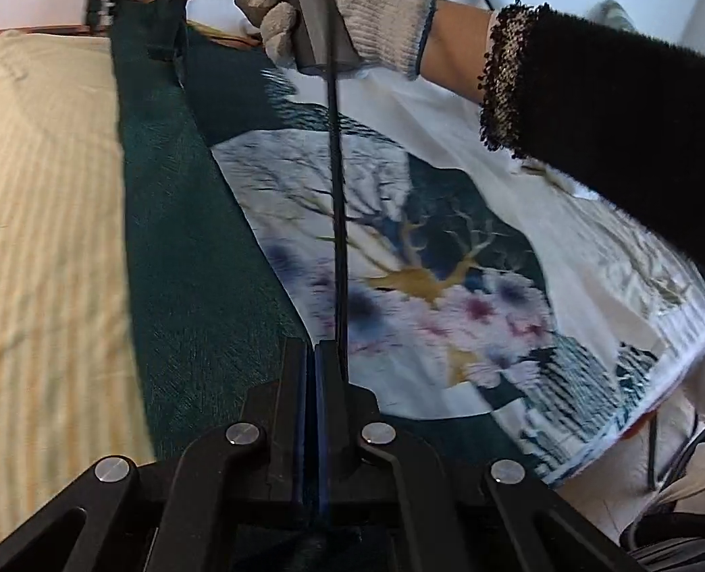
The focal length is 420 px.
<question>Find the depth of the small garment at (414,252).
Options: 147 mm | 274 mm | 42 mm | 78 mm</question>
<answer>274 mm</answer>
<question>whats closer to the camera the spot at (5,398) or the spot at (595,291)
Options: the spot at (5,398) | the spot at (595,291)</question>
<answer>the spot at (5,398)</answer>
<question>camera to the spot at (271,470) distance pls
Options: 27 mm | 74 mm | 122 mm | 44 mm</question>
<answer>74 mm</answer>
